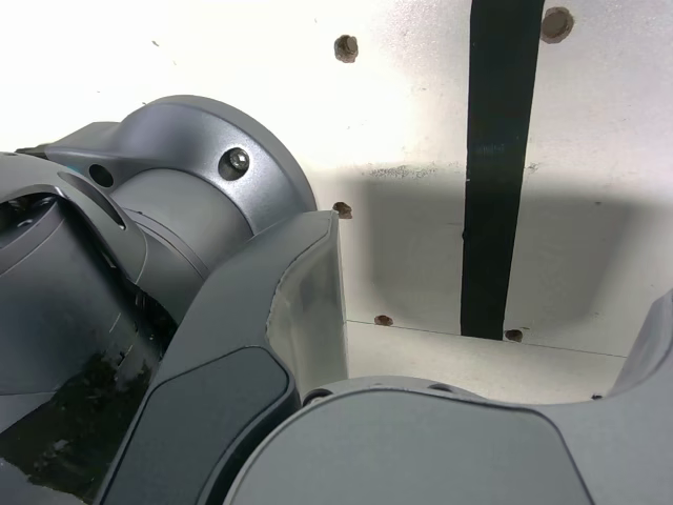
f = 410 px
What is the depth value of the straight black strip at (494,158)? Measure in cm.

14.9cm

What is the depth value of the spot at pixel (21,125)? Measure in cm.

21.1cm

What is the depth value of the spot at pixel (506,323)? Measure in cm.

19.6cm

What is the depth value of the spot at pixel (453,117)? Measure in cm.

14.4cm

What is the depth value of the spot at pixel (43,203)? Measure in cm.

10.2cm

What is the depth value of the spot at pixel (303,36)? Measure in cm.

14.2cm

